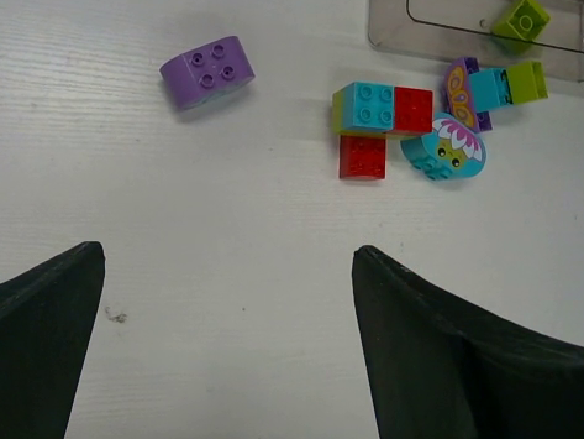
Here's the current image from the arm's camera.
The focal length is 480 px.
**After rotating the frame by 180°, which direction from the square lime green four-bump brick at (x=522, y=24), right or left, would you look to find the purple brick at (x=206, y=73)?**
right

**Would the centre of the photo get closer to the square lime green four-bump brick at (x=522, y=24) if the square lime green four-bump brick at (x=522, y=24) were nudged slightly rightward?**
no

